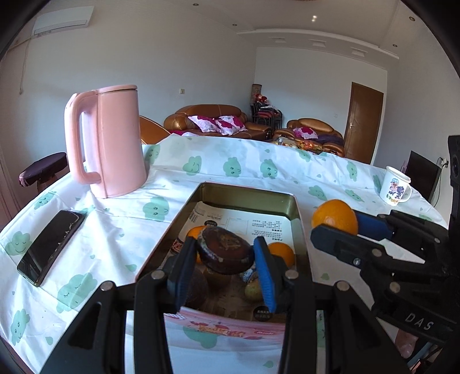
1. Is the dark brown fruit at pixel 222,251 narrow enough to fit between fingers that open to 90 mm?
Yes
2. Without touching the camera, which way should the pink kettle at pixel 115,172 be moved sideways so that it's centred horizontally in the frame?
right
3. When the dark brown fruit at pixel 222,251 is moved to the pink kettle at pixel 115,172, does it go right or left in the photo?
left
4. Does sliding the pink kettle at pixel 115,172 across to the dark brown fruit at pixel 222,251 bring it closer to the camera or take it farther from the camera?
closer
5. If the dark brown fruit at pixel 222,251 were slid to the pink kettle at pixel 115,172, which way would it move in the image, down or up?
up
